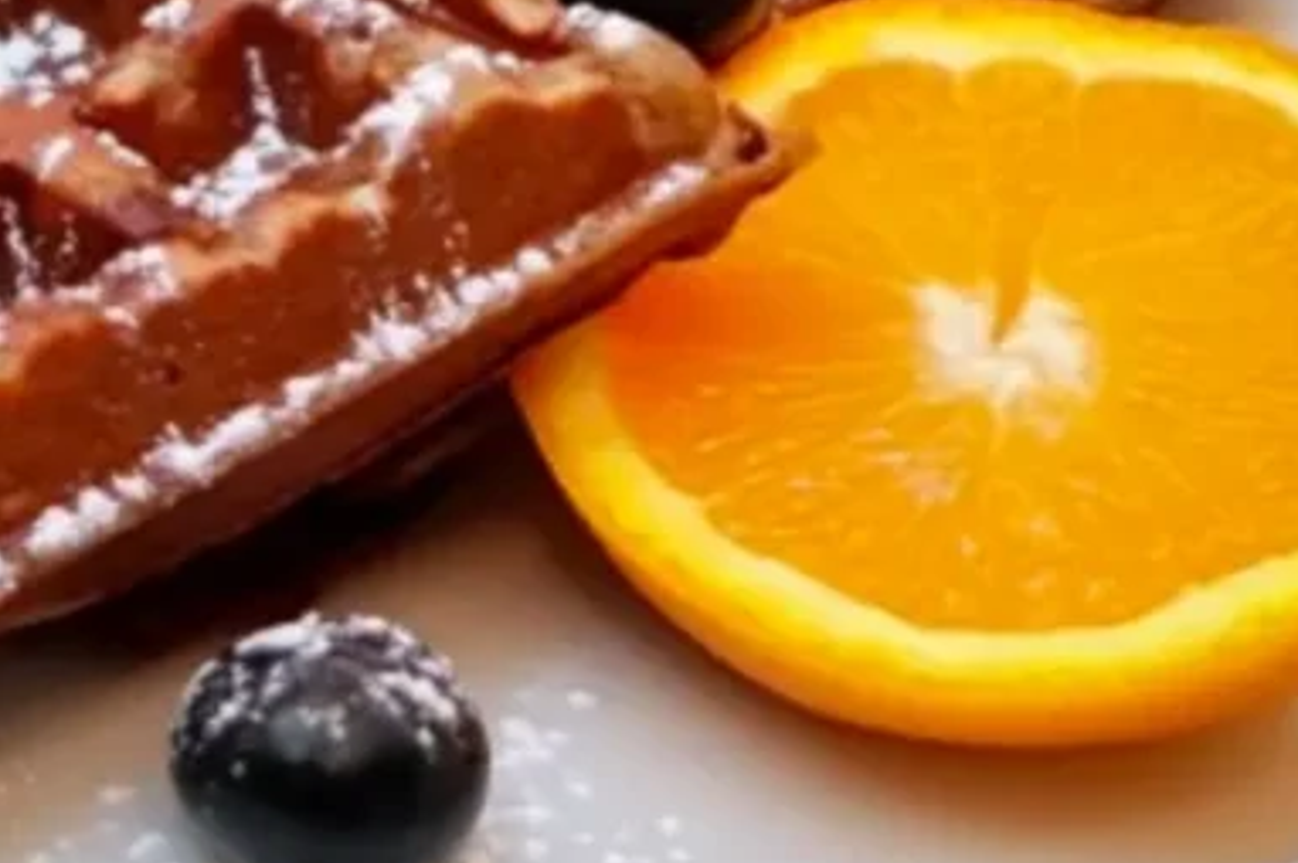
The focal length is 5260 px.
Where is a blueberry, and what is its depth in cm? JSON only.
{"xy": [331, 755], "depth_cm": 30.9}
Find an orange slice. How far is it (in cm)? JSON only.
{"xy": [1044, 378], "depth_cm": 33.7}
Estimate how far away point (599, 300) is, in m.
0.349
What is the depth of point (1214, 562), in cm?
32.2
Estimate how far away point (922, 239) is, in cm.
35.0
